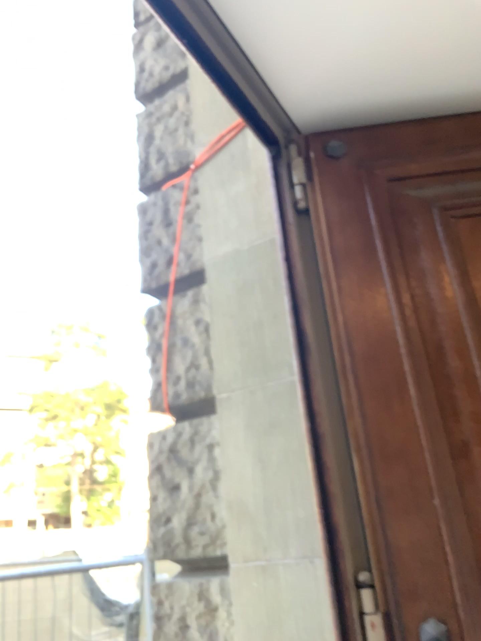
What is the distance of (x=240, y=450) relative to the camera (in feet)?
5.57

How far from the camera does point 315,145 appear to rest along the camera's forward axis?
1.66 m

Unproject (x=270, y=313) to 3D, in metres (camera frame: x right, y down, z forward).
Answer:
(0.10, 0.00, 1.77)

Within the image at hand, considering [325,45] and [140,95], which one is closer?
[325,45]

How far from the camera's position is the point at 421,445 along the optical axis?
4.26ft

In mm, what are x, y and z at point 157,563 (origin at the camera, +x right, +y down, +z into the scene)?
(-283, 867, 1891)

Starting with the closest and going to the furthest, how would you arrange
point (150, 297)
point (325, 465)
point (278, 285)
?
point (325, 465), point (278, 285), point (150, 297)

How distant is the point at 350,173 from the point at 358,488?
2.89 ft

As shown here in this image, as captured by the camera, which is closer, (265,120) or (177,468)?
(265,120)

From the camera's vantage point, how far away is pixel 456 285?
1421mm

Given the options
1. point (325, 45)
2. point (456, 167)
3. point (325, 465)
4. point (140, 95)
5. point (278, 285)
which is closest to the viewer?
point (325, 465)

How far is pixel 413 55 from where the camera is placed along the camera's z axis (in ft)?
5.02

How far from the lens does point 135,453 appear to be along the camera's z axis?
2078 millimetres

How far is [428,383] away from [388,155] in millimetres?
693

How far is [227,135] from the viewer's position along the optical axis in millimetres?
2100

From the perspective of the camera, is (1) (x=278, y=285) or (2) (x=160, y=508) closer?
(1) (x=278, y=285)

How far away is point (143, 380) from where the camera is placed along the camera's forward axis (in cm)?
211

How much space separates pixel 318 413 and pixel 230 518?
0.49m

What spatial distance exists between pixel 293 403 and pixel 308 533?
36 centimetres

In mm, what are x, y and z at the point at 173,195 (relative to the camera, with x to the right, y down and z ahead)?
(-276, -492, 2258)

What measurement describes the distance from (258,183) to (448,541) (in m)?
1.28

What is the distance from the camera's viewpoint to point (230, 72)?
58.1 inches

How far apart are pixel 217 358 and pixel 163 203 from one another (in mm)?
803
